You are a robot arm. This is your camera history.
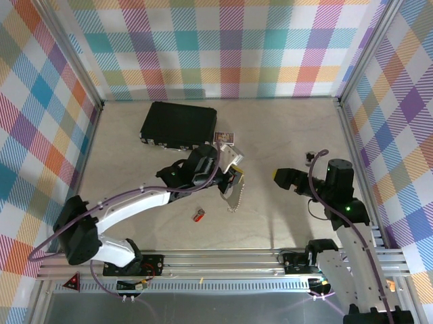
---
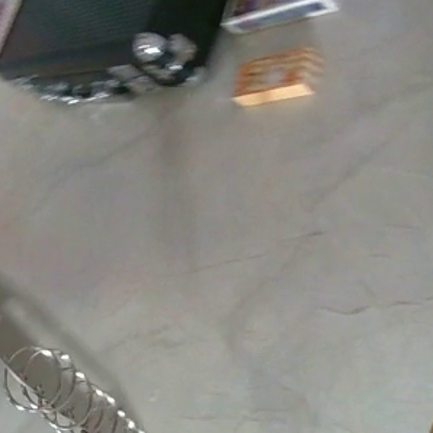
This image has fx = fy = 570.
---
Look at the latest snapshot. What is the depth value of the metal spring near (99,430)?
0.22 m
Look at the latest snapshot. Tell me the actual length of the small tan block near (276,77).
0.06 m
